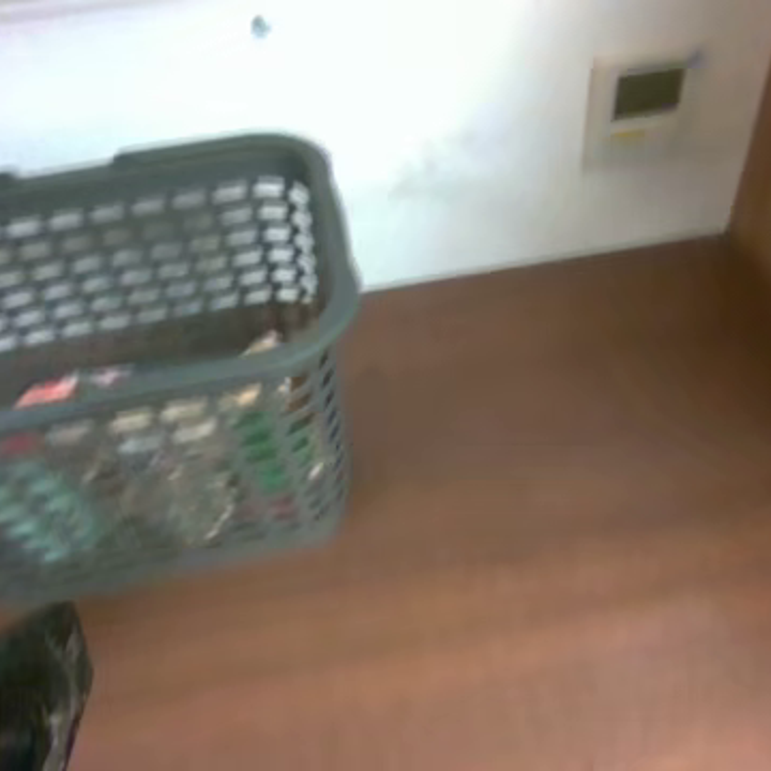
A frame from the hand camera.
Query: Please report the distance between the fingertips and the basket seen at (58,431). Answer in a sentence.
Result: From the fingertips, the distance to the basket comes to 42 cm.
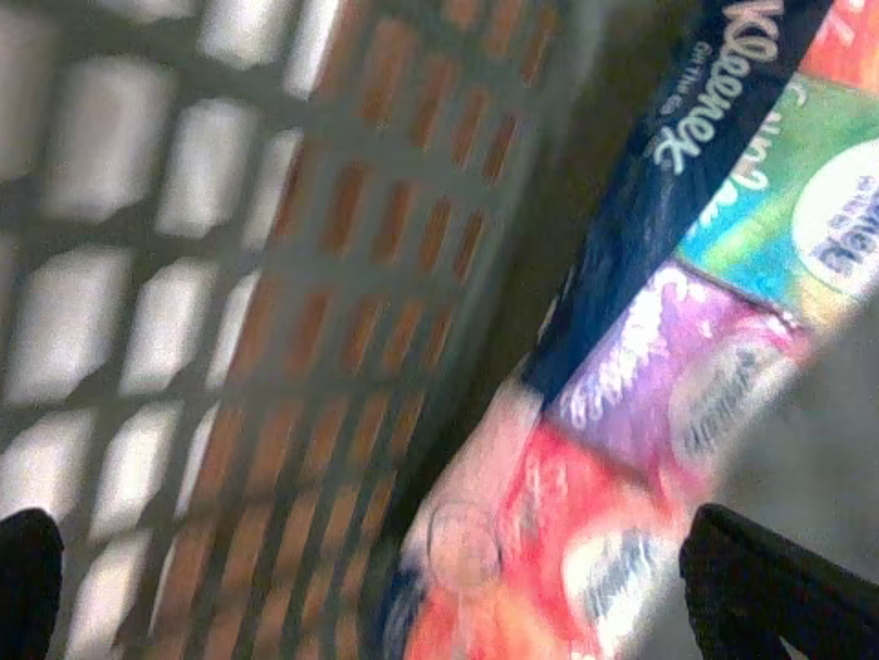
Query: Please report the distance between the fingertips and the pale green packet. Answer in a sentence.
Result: From the fingertips, the distance to the pale green packet comes to 13 cm.
